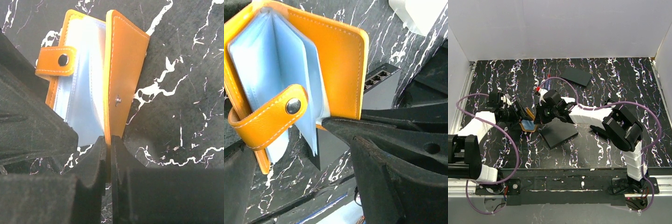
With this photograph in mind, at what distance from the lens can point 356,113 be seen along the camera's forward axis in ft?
0.515

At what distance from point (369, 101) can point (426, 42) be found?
187 millimetres

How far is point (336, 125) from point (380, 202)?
0.076 metres

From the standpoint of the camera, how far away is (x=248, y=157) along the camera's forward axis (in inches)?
4.79

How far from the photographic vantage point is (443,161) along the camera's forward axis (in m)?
0.147

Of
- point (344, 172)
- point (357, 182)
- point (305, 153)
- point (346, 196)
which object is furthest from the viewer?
point (346, 196)

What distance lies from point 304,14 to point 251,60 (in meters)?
0.041

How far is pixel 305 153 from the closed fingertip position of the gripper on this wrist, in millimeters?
143

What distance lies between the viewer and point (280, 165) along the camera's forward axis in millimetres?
255

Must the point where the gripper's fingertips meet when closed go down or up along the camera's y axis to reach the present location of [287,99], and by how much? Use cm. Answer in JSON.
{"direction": "up", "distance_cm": 2.5}

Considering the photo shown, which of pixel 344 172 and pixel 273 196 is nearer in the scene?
pixel 273 196

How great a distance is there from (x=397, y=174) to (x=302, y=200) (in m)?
0.335

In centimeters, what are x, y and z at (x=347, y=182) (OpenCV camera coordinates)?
(2.7, 17.4, 50.3)

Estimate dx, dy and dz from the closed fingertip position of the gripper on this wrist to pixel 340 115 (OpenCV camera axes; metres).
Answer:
(0.027, -0.016, 0.016)

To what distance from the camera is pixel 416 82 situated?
1.410 feet

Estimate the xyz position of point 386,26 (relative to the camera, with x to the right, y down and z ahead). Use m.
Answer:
(0.061, -0.107, 0.263)

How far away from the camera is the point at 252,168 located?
130mm

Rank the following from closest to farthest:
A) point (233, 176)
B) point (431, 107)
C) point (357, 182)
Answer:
1. point (233, 176)
2. point (357, 182)
3. point (431, 107)

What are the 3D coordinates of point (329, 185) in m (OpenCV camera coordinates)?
(-0.014, 0.155, 0.426)

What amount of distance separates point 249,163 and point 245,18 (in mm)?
86

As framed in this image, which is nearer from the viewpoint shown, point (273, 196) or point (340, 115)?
point (340, 115)

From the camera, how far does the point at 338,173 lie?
42.4 centimetres

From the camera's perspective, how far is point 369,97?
27.5 centimetres

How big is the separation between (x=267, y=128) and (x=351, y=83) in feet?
0.204

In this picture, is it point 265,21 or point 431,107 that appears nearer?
point 265,21

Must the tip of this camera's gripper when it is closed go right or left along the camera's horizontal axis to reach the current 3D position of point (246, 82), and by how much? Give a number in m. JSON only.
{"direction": "left", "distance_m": 0.022}

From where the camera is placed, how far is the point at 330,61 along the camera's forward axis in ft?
0.415
